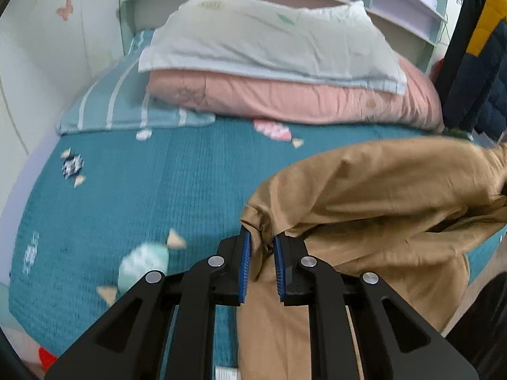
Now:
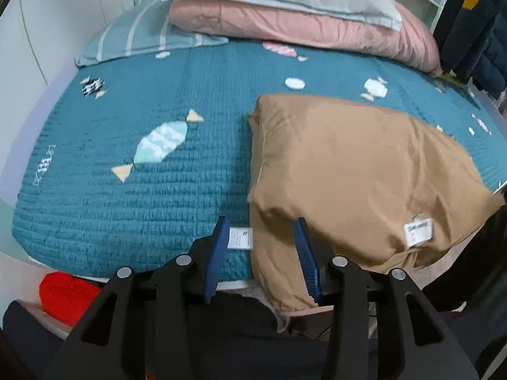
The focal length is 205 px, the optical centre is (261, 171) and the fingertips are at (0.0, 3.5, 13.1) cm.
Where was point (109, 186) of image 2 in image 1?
[97, 307]
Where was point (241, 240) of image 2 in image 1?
[231, 378]
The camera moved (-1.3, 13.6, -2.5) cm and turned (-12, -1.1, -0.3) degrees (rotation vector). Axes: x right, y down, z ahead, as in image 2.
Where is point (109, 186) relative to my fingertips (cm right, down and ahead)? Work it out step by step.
In image 1: (97, 307)
Lens distortion: too large to triangulate
Estimated depth ≈ 24.2 cm
Right of the camera ≈ -22.4 cm
Down from the camera ≈ 2.1 cm
Offset = (right, down, depth) − fingertips = (-22.4, 2.1, 24.2) − (0.0, 3.5, 13.1) = (-22.4, -1.4, 11.1) cm
Would closing now pinch that exact spot? no
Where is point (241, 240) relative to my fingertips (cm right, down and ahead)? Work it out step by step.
In image 1: (231, 378)
Lens distortion: too large to triangulate
Estimated depth ≈ 22.4 cm
Right of the camera ≈ -2.2 cm
Down from the camera ≈ 7.9 cm
Offset = (right, down, depth) − fingertips = (-2.2, 7.9, 22.4) − (0.0, 3.5, 13.1) = (-2.2, 4.4, 9.3) cm
Would closing now pinch that exact spot? no
